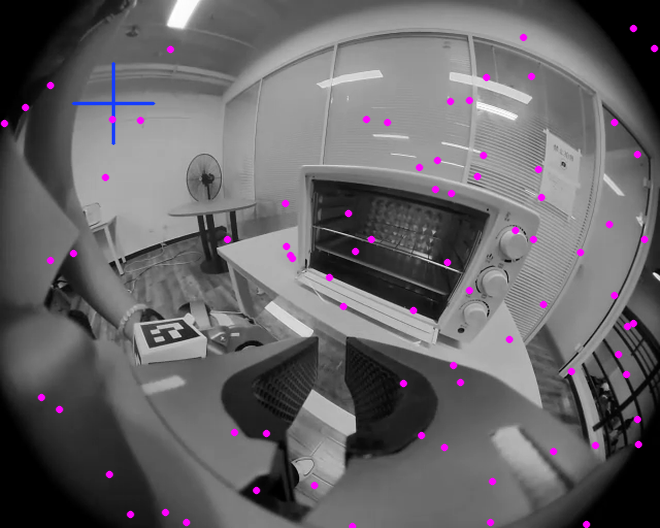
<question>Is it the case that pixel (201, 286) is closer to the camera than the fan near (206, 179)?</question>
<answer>Yes.</answer>
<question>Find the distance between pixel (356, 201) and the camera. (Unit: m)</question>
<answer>0.48 m.</answer>
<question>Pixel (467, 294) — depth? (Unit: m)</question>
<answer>0.20 m.</answer>
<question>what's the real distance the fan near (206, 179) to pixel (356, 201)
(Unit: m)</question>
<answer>2.83 m.</answer>
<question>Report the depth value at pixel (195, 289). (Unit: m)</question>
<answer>1.30 m.</answer>
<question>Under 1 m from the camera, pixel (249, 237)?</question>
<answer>No.</answer>
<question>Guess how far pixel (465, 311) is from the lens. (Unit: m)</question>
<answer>0.21 m.</answer>
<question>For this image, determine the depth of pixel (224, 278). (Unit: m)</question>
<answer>1.50 m.</answer>
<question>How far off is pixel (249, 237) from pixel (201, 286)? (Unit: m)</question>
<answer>1.14 m.</answer>
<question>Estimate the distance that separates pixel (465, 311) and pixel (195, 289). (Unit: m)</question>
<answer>1.99 m.</answer>
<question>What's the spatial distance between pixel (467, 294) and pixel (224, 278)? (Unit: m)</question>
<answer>1.92 m.</answer>
